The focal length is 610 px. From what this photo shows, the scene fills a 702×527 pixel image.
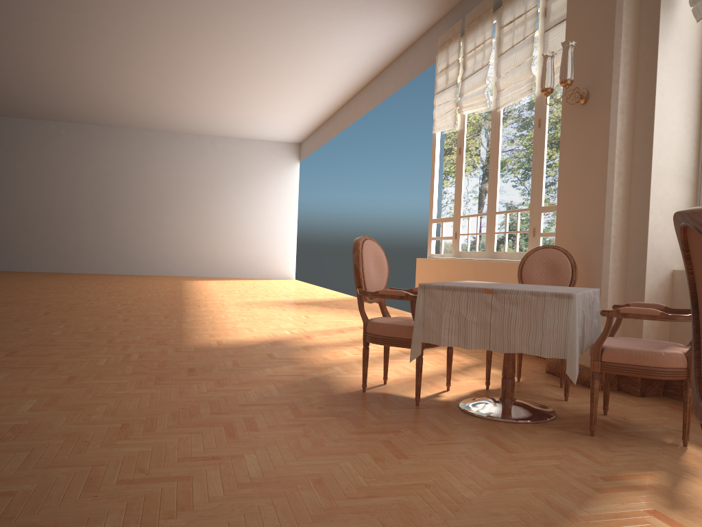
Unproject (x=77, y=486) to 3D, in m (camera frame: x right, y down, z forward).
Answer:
(-0.91, 0.72, 2.03)

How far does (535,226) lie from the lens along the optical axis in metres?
5.59

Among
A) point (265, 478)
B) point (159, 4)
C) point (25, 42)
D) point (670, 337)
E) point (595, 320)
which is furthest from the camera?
point (25, 42)

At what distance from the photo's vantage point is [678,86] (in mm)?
3768

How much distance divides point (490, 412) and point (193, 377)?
1.83 m

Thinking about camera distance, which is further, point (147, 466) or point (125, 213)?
point (125, 213)

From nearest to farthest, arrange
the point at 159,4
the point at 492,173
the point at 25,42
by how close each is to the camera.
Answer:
the point at 492,173
the point at 159,4
the point at 25,42

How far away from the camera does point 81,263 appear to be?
1640cm

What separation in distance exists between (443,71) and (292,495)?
6608 millimetres

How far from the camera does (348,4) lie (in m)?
7.77

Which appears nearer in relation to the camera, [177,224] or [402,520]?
[402,520]

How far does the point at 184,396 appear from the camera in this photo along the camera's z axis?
3328mm

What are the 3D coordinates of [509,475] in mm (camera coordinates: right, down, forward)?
(601, 776, 2310)

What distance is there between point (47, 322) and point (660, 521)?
5.86 metres

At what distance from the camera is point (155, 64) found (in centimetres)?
1070

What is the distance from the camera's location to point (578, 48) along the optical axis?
4240mm

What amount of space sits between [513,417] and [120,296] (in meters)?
7.82

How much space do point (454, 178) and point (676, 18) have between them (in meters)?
3.69

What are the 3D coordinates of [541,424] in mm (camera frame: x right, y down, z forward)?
(956, 770, 3054)

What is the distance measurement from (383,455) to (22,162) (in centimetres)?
1643

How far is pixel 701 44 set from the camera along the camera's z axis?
3801mm

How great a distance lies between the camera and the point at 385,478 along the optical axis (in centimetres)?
222

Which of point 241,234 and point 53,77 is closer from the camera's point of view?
point 53,77
